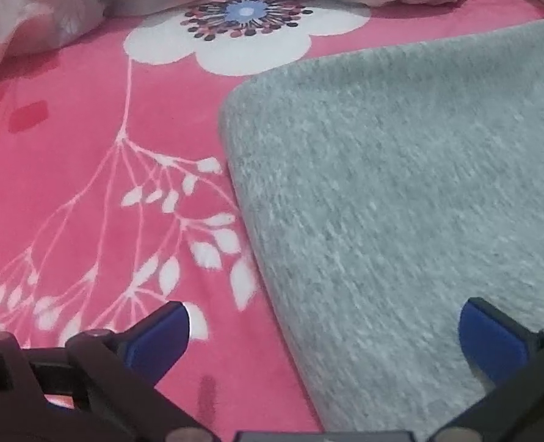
### Depth reading at the pink floral bedsheet at (46,150), in mm?
about 324mm

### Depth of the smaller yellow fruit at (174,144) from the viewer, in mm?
not visible

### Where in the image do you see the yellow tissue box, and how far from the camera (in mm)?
not in view

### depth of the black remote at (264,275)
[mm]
not in view

### pixel (482,52) further than 500mm from cam
no

